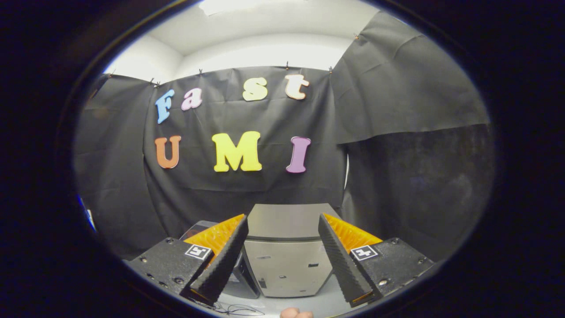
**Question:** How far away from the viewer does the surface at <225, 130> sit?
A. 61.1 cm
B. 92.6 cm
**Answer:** A. 61.1 cm

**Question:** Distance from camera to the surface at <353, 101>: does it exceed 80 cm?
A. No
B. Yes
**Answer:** A. No

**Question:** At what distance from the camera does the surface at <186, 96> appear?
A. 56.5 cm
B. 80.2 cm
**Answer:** A. 56.5 cm

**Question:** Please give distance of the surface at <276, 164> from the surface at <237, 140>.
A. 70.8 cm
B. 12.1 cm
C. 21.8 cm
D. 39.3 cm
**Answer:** C. 21.8 cm

